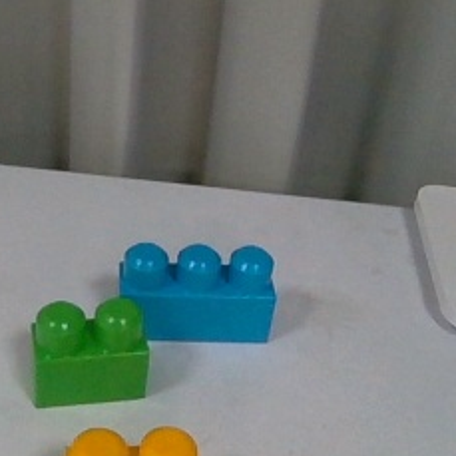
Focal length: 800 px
### I need the width of the green brick at (90,361). In centimeters, please. Leave out the unit.
6.3

### What would a ruler say the blue three-stud brick at (198,297) is, lengthwise (centimeters)? Leave out the unit.
9.5

### i need the depth for the green brick at (90,361)
In centimeters, please. Leave out the unit.
43.6

